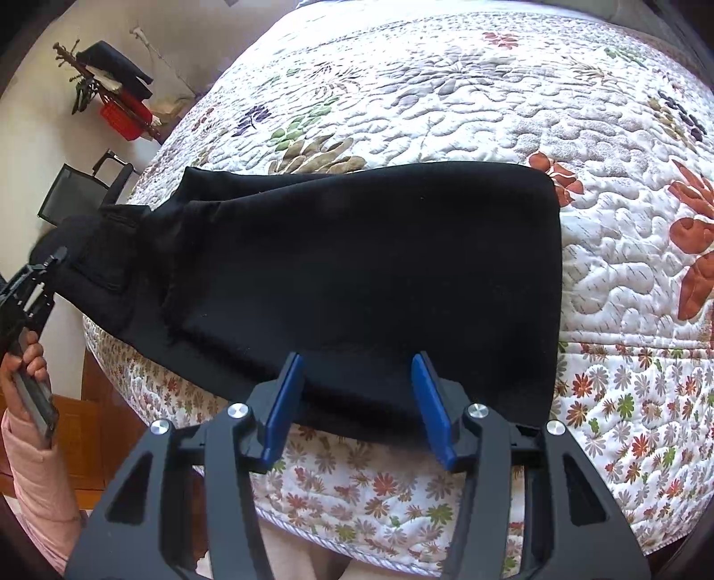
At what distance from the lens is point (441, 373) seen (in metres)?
0.123

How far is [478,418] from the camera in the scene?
0.070 m

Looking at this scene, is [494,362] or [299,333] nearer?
[494,362]

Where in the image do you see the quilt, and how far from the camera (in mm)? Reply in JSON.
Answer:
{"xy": [491, 112], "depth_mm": 169}

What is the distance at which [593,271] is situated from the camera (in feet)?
0.368

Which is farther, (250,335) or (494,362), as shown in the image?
(250,335)

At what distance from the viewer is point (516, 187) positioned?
0.118 metres

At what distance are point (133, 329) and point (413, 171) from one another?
1.045 ft

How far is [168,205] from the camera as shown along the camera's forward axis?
239 millimetres

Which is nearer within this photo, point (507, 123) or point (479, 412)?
point (479, 412)

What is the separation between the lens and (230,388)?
16.4 centimetres

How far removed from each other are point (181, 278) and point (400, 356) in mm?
202

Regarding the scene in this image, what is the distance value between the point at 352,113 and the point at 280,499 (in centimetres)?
32.8

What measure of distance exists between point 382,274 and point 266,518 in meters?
0.184

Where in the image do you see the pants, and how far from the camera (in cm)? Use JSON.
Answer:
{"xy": [357, 277], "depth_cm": 15.0}

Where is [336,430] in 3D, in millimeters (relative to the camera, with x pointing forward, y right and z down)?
(135, -12, 74)

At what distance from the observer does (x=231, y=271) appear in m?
0.189

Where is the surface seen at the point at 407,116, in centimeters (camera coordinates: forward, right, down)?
(20.0, 4.2, -15.4)

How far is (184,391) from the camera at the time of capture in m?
0.189
